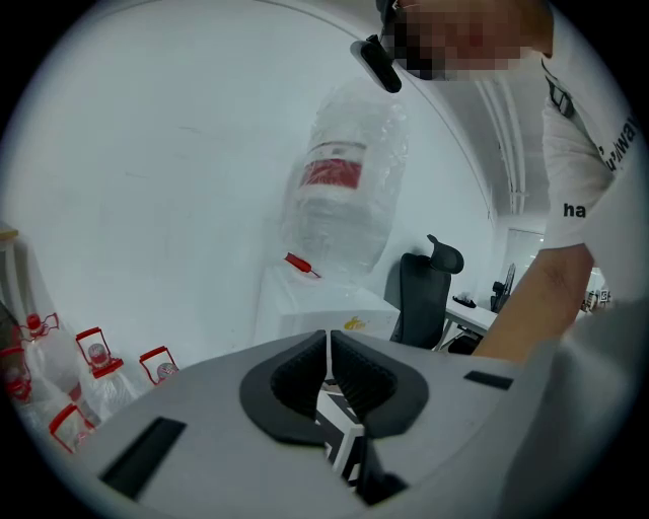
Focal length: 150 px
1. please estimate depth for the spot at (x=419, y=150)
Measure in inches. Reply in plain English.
The distance between the lens and the spot at (x=419, y=150) is 25.4in.
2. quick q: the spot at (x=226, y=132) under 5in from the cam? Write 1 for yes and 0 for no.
0
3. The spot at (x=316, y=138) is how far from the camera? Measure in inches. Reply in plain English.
The depth of the spot at (x=316, y=138) is 11.0in.
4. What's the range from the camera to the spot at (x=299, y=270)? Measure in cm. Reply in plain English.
Relative to the camera, the spot at (x=299, y=270) sits at a depth of 31.3cm.
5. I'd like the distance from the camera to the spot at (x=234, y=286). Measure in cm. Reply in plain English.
The spot at (x=234, y=286) is at a depth of 40.9cm.
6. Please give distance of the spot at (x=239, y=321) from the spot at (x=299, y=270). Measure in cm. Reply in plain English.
A straight line from the spot at (x=239, y=321) to the spot at (x=299, y=270) would be 30.9cm long.
